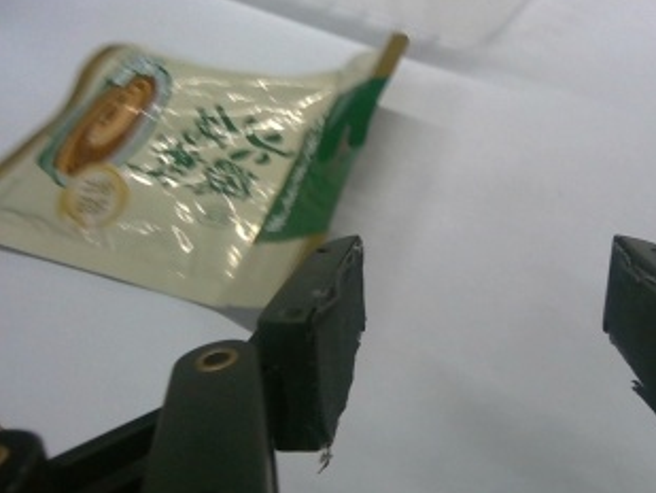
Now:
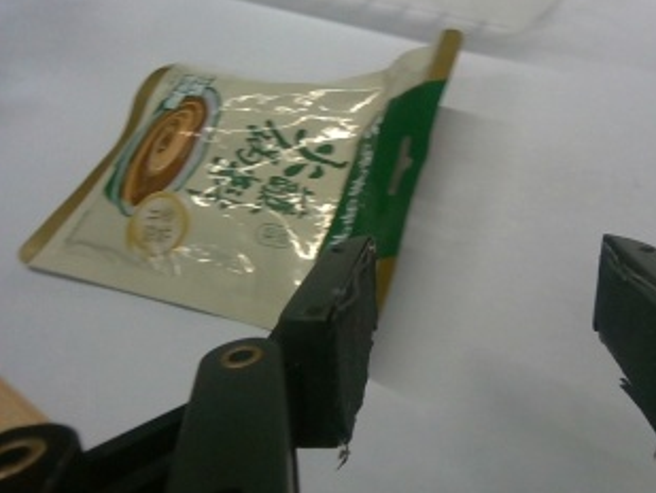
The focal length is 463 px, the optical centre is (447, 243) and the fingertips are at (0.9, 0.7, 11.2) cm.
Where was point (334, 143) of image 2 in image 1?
[283, 133]
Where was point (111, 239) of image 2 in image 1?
[41, 207]
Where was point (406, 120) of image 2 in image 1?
[348, 115]
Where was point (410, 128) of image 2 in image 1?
[351, 124]
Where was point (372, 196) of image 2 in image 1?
[312, 184]
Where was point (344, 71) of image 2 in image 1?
[297, 66]
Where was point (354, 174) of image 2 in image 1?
[299, 163]
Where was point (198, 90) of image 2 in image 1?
[150, 70]
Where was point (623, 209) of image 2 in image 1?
[548, 215]
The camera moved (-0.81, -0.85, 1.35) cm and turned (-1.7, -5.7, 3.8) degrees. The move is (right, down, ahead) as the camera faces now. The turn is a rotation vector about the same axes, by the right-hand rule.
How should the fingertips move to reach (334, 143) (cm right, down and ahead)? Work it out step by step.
Match in image 1: (283, 133)
Lens distortion: small
Corrected for the turn = (283, 133) rotated by (1.7, 5.7, -3.8) degrees = (325, 131)
Parallax in y = 131 - 143 = -12 px
Pixels from centre = 131 - 243 = -112 px
Depth = (focal length * move down - pixels from centre * move ahead) / parallax = (463 * (-0.85) - (-112) * 1.35) / (-12) = (-393.55 - (-151.2)) / (-12) = -242.35 / (-12) = 20.2 cm
Right of the camera = (x - centre x) * depth / focal length = (334 - 447) * 20.2 / 463 = -4.9 cm
Down from the camera = (y - centre y) * depth / focal length = (143 - 243) * 20.2 / 463 = -4.4 cm
From the fingertips = (right, down, depth) - fingertips = (-4.9, -4.4, 20.2) - (0.9, 0.7, 11.2) = (-5.8, -5.1, 9.0) cm
Is that point where the fingertips would close? no
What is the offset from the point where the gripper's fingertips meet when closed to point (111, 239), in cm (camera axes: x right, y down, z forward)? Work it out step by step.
Match in image 1: (41, 207)
Lens distortion: small
Corrected for the turn = (41, 207) rotated by (1.7, 5.7, -3.8) degrees = (114, 220)
Parallax in y = 220 - 239 = -19 px
Pixels from centre = 220 - 243 = -23 px
Depth = (focal length * move down - pixels from centre * move ahead) / parallax = (463 * (-0.85) - (-23) * 1.35) / (-19) = (-393.55 - (-31.05)) / (-19) = -362.5 / (-19) = 19.1 cm
Right of the camera = (x - centre x) * depth / focal length = (111 - 447) * 19.1 / 463 = -13.9 cm
Down from the camera = (y - centre y) * depth / focal length = (239 - 243) * 19.1 / 463 = -0.2 cm
From the fingertips = (right, down, depth) - fingertips = (-13.9, -0.2, 19.1) - (0.9, 0.7, 11.2) = (-14.8, -0.9, 7.9) cm
Is that point where the fingertips would close? no
